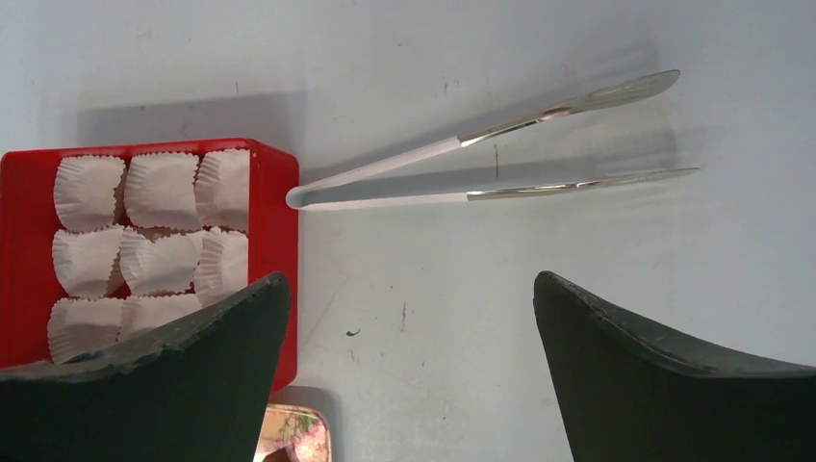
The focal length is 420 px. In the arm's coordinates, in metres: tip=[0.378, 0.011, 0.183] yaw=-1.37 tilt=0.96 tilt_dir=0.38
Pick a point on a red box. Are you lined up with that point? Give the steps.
Red box: pixel (32, 291)
Going straight down, the gripper lands at: (468, 266)
Offset right in the picture ≈ -0.390 m
Offset up in the picture ≈ -0.022 m
Picture right, in the arm's axes = (cos(yaw), sin(yaw)) = (cos(-1.37), sin(-1.37)) = (0.199, -0.980)
Picture up, in the arm's axes = (-sin(yaw), cos(yaw)) = (0.980, 0.199)
Move = offset right · picture right + offset up · picture up = -0.390 · (0.199, -0.980) + (-0.022) · (0.980, 0.199) = (-0.099, 0.378) m
Target = tip + move = (0.378, 0.011) + (-0.099, 0.378) = (0.279, 0.389) m
Distance to move = √((-0.099)² + 0.378²) = 0.391 m
Lined up (within 0.02 m)? 0.391 ≥ 0.02, so no
